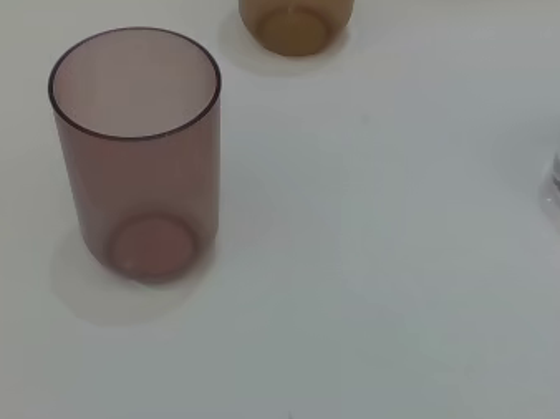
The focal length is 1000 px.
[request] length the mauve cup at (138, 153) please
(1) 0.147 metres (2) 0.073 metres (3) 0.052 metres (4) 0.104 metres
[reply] 4
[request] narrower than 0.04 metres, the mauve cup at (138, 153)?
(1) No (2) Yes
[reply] 1
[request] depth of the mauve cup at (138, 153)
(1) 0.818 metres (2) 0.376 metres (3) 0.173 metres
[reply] 2
